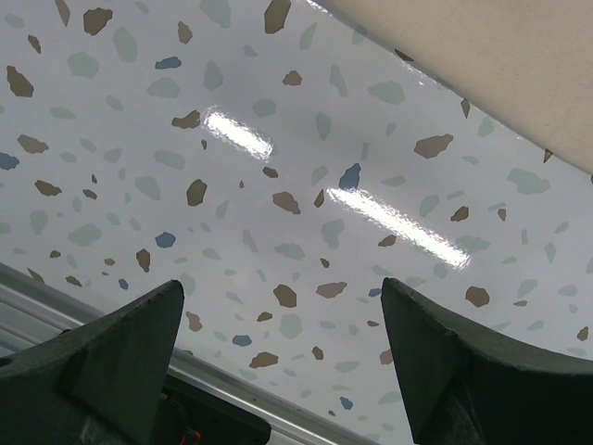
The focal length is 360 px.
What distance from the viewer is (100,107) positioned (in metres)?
0.23

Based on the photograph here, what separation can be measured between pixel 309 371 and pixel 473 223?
170 millimetres

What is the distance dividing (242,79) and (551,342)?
0.28m

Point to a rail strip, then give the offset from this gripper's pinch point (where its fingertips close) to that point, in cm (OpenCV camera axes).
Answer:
(241, 394), offset (-4.5, 12.1, 16.2)

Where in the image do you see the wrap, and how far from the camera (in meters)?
(500, 56), 0.193 meters

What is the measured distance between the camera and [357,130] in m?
0.22

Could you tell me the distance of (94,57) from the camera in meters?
0.21

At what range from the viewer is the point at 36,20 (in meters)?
0.21

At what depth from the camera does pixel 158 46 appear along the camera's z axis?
0.21m

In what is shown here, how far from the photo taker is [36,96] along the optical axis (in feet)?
0.75

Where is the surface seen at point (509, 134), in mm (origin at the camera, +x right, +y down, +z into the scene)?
(120, -53, 208)

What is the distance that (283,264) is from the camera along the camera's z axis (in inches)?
10.12

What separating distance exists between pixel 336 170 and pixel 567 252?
0.16m

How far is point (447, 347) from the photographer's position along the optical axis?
86 mm

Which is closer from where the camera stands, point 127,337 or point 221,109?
point 127,337

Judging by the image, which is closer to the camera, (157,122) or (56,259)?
(157,122)

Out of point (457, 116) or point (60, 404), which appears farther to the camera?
point (457, 116)

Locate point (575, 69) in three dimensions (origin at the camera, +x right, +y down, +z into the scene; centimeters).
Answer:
(14.6, -8.4, 19.1)

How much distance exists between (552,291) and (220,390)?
0.881ft
